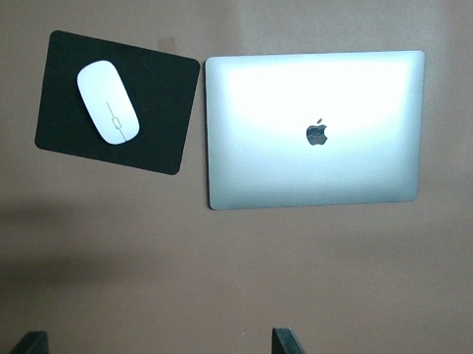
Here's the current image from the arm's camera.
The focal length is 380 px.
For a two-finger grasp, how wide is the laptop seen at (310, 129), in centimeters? The width of the laptop seen at (310, 129) is 20.9 centimeters.
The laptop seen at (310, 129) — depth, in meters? The laptop seen at (310, 129) lies at roughly 0.528 meters from the camera.
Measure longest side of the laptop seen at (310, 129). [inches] In the real world, the longest dimension of the laptop seen at (310, 129) is about 11.8 inches.
